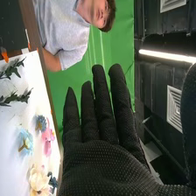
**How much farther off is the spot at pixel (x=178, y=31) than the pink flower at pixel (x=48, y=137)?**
142.9 cm.

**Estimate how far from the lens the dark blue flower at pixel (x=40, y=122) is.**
27.1 cm.

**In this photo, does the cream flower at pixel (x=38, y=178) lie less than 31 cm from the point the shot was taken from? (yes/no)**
Yes.

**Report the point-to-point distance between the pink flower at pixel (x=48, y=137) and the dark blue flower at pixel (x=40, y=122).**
5.8 cm.

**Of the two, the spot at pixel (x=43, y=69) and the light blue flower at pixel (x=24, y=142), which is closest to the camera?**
The light blue flower at pixel (x=24, y=142).

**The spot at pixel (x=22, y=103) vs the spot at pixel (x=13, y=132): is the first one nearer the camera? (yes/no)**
No.

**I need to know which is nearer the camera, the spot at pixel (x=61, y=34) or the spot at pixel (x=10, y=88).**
The spot at pixel (x=10, y=88).

